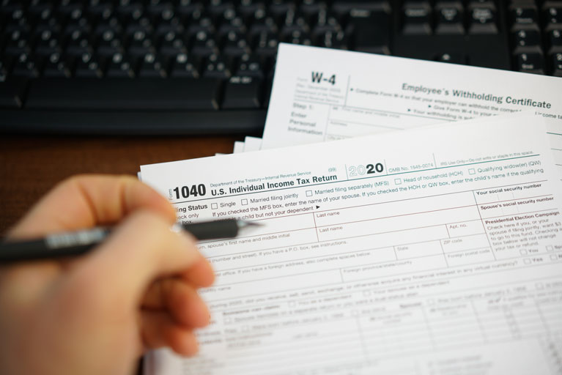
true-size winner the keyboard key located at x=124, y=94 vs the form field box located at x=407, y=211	keyboard key
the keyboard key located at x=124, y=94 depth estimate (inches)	14.0
